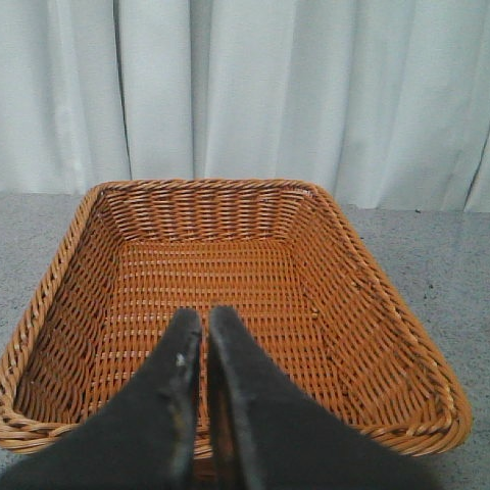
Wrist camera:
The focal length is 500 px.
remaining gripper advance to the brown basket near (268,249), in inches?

14.3 in

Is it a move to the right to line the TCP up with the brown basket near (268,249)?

yes

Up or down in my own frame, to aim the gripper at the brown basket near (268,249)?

down

